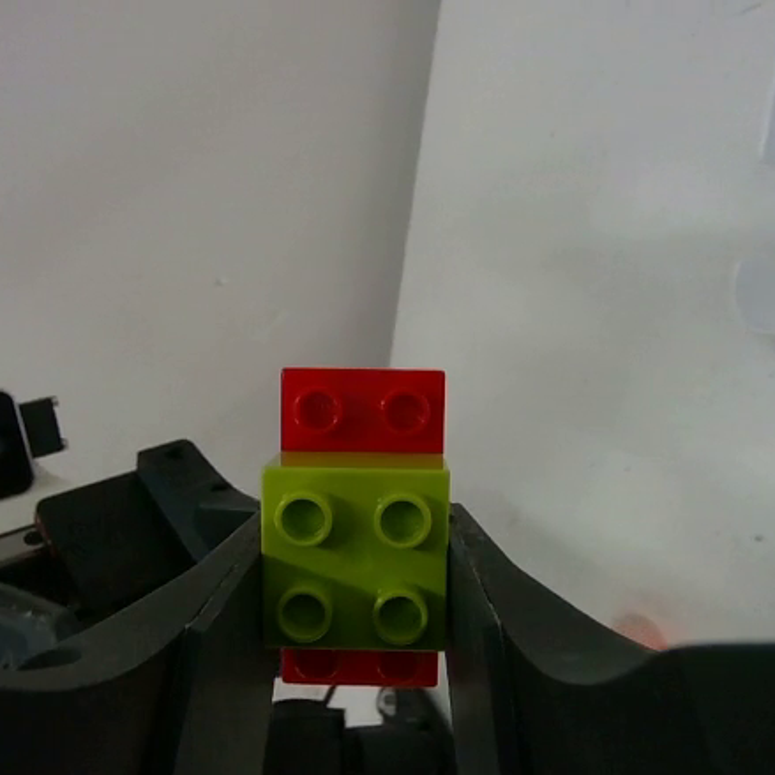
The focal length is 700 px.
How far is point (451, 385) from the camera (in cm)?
54.2
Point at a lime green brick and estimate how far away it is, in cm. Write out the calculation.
Location: (355, 521)
Edges: (353, 648), (356, 454)
Size in pixels = sqrt((356 - 353)**2 + (648 - 454)**2) = 194 px
Physical size ~ 3.3 cm
Depth = focal length * physical size / size in pixels = 700 * 3.3 / 194 = 11.9 cm
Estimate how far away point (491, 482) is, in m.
0.466
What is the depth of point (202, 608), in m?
0.090
